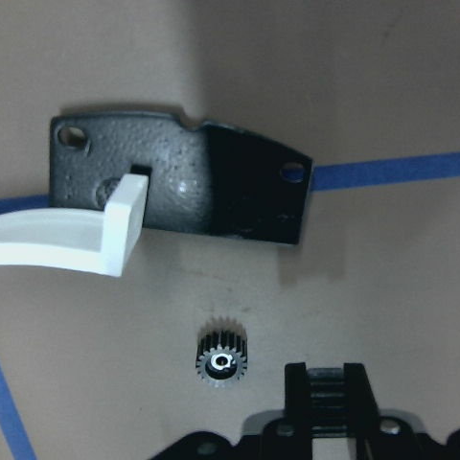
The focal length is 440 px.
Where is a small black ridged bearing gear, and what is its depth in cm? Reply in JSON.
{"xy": [222, 349], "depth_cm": 18.8}
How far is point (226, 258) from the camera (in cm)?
18.0
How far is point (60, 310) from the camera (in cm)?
18.0
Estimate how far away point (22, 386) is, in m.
0.192
